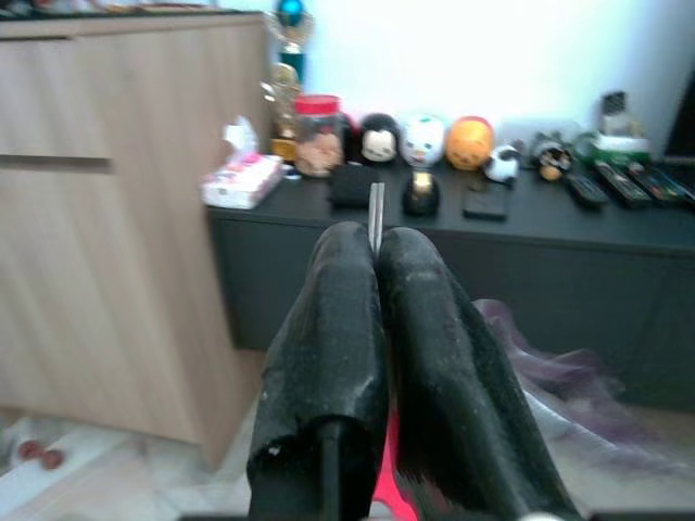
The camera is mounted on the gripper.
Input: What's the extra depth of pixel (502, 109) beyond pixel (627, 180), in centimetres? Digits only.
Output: 15.6
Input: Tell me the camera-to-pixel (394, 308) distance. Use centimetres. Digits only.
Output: 6.7
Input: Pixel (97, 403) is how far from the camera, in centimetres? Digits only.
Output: 94.5
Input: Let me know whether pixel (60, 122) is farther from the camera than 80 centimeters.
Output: No
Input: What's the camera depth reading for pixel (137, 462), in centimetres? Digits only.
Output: 99.5
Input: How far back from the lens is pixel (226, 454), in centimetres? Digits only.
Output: 100.5
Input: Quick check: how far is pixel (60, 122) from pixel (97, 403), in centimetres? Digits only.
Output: 63.3
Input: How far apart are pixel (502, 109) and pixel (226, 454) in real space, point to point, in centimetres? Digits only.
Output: 103.3
